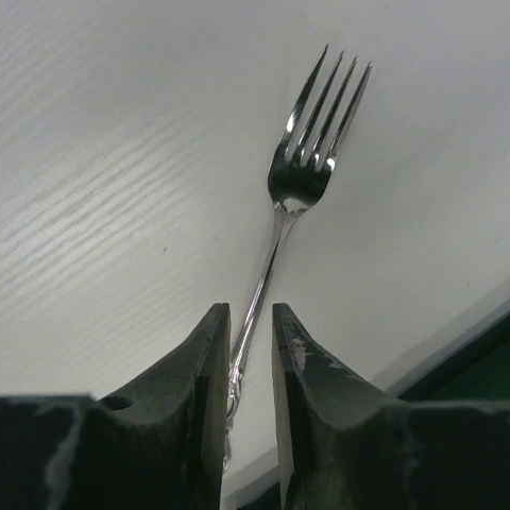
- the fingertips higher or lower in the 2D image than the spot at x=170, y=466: Higher
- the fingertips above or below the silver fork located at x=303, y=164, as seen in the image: Below
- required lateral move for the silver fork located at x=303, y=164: Right
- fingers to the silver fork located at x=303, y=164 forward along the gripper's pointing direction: 7.7 cm
